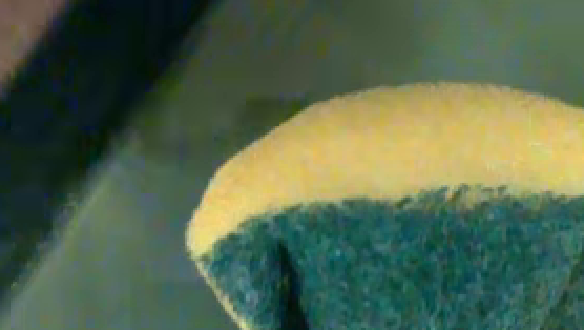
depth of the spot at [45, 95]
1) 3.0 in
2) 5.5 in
2
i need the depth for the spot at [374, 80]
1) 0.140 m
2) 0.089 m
1
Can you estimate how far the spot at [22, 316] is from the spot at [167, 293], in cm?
2.6 cm
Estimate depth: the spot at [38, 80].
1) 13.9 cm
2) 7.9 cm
1
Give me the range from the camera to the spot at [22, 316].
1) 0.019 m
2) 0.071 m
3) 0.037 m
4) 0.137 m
4
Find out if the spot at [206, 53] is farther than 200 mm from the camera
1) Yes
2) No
2
